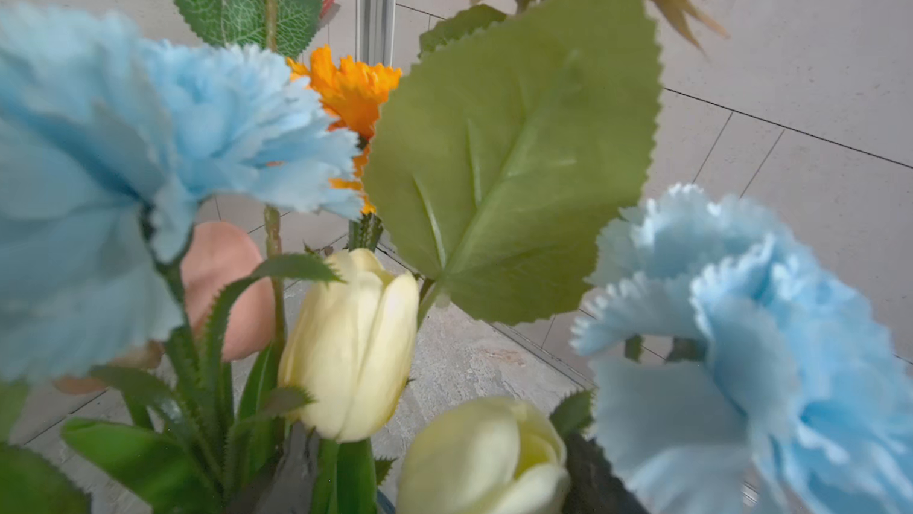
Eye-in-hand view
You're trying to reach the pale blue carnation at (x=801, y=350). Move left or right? right
